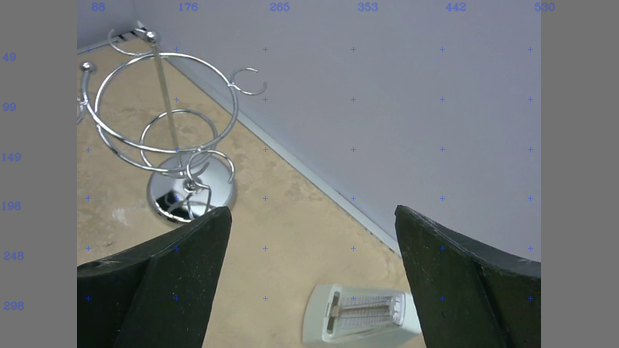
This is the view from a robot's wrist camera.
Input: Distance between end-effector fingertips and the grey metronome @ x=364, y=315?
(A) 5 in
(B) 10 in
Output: (B) 10 in
